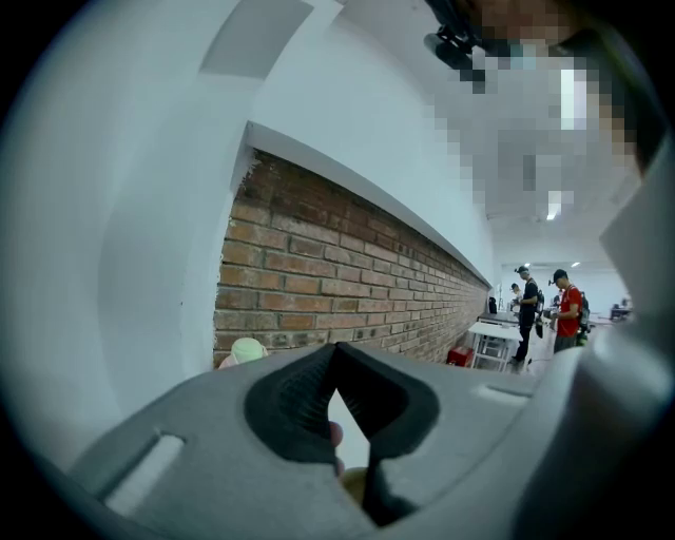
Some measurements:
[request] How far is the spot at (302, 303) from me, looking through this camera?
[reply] Its depth is about 0.478 meters.
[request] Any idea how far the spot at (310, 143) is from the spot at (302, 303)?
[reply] About 0.436 meters apart.
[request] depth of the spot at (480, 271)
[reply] Looks like 1.704 meters.
